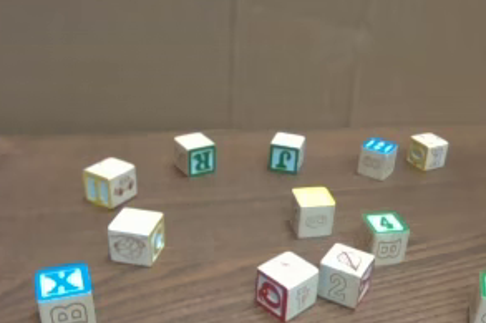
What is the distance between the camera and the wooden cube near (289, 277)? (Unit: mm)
351 millimetres.
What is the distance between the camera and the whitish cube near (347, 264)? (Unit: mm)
369 millimetres.
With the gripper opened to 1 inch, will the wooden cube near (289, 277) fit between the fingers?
No.
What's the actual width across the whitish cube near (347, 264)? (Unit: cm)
3.4 centimetres.
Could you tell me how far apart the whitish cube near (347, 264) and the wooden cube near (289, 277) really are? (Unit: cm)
4.3 centimetres.
